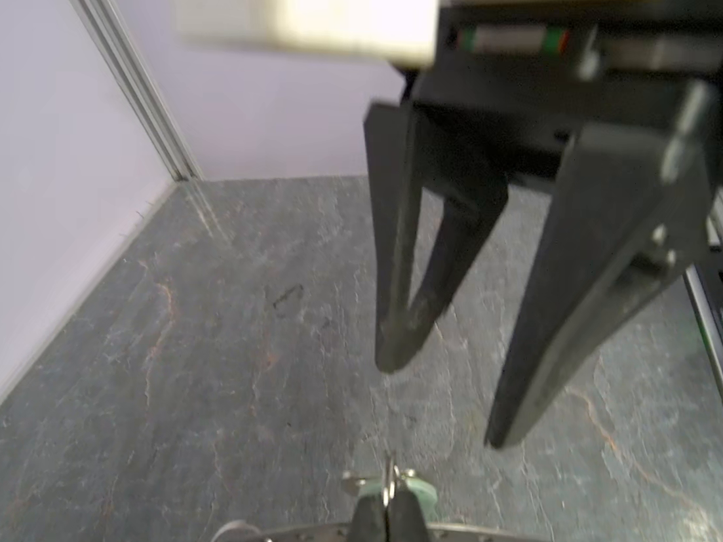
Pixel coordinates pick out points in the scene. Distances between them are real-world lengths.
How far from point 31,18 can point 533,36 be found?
27.38 inches

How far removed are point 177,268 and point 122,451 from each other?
0.790ft

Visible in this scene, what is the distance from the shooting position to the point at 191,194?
2.374ft

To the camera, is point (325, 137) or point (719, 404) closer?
point (719, 404)

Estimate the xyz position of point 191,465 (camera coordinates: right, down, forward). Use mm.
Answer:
(-152, 163, 402)

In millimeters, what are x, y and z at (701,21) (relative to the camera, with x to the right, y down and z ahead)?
(66, -45, 83)

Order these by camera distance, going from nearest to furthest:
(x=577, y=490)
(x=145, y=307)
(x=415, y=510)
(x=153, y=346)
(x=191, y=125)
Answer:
1. (x=415, y=510)
2. (x=577, y=490)
3. (x=153, y=346)
4. (x=145, y=307)
5. (x=191, y=125)

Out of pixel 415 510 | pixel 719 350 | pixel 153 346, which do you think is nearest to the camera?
pixel 415 510

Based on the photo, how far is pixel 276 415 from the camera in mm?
417

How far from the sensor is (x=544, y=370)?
10.5cm

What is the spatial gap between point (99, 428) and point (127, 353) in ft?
0.282

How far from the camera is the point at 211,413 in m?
0.436

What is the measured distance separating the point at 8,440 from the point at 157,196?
391 millimetres

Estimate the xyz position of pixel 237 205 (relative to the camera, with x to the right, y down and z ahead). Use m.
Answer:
(-0.185, -0.093, 0.675)

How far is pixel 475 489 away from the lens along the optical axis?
0.336 meters

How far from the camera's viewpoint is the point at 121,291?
0.594m

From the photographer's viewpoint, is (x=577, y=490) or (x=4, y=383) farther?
(x=4, y=383)

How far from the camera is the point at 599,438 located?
13.40 inches

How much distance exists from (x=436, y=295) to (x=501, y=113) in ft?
0.211

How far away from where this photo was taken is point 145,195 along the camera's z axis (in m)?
0.739

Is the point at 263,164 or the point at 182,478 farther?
the point at 263,164

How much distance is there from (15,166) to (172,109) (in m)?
0.244

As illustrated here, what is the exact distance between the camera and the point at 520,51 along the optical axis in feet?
0.348
